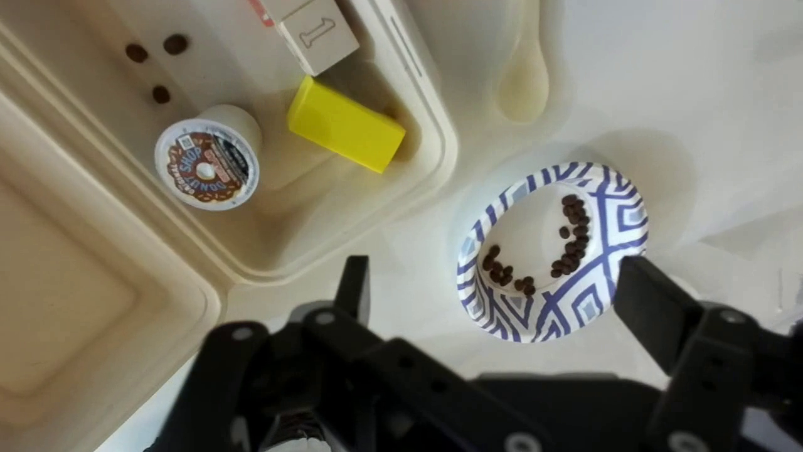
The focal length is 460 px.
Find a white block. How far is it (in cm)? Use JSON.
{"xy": [316, 32], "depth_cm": 24.2}
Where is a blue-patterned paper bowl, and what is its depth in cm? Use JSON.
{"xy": [539, 317], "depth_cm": 38.2}
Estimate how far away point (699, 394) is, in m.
0.081
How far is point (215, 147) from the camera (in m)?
0.228
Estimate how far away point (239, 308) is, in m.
0.335
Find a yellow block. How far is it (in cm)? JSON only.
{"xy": [330, 120], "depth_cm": 25.8}
